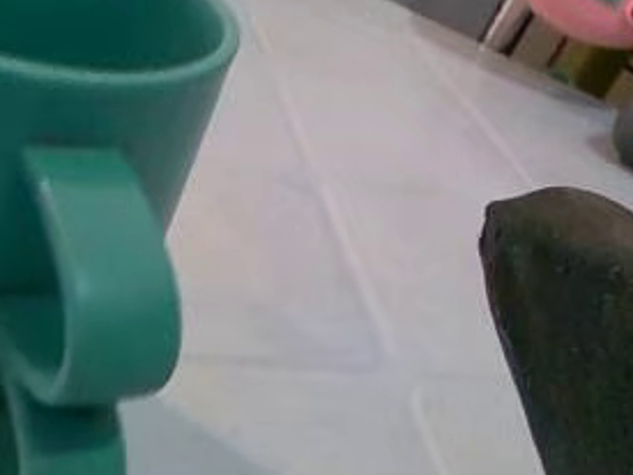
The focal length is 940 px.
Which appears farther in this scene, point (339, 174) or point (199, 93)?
point (339, 174)

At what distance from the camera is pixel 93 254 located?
0.360 feet

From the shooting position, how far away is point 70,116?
0.387 feet

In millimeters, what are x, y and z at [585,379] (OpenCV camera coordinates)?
(22, 12, 85)

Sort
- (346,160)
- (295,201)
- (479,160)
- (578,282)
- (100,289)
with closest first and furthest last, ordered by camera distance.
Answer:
(578,282)
(100,289)
(295,201)
(346,160)
(479,160)

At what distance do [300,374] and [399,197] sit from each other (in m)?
0.131

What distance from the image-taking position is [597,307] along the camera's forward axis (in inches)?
3.25

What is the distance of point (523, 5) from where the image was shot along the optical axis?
1.958 feet

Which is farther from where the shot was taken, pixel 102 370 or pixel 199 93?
pixel 199 93

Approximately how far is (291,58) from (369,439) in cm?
26.0

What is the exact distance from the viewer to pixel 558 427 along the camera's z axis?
0.301 ft

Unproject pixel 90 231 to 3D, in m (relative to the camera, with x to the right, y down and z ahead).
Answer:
(-0.028, -0.001, 0.112)

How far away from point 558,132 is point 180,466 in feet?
1.145

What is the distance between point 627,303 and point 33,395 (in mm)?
75

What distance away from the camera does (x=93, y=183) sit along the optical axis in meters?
0.118

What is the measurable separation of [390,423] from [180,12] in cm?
12.1

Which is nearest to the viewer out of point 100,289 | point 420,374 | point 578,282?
point 578,282

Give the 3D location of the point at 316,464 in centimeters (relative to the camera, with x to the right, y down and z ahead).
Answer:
(-0.1, 5.2, 22.0)

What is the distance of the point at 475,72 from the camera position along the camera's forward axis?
1.788ft

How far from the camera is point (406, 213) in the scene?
1.156ft

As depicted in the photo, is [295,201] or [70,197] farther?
[295,201]

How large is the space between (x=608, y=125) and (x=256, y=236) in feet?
1.016

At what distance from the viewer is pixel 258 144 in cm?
35.6
